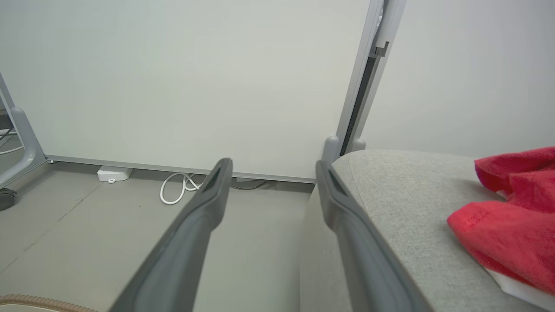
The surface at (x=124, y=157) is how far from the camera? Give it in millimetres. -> 674 mm
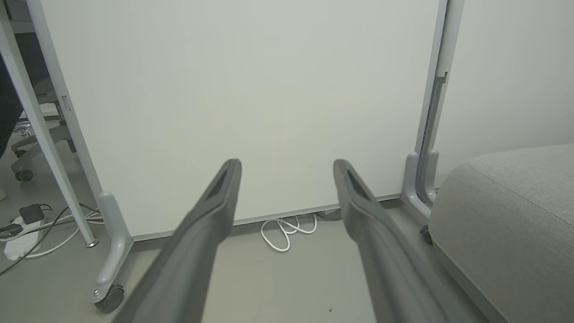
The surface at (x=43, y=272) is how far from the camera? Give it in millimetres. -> 752 mm
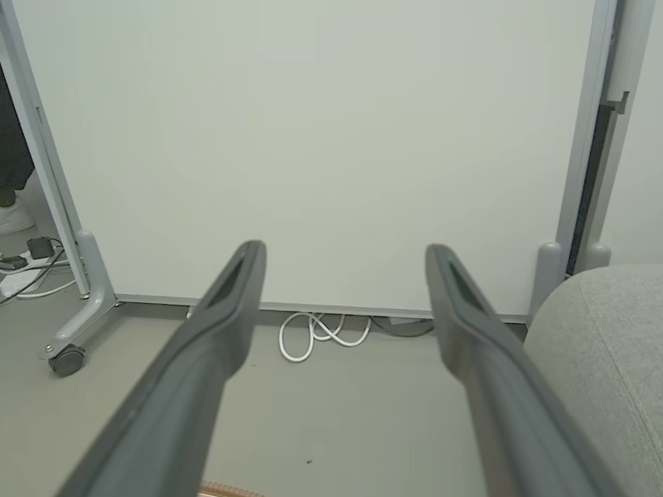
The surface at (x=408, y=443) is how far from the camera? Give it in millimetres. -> 653 mm
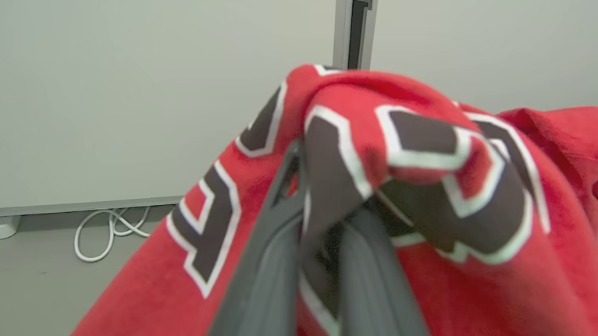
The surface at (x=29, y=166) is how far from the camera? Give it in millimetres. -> 759 mm
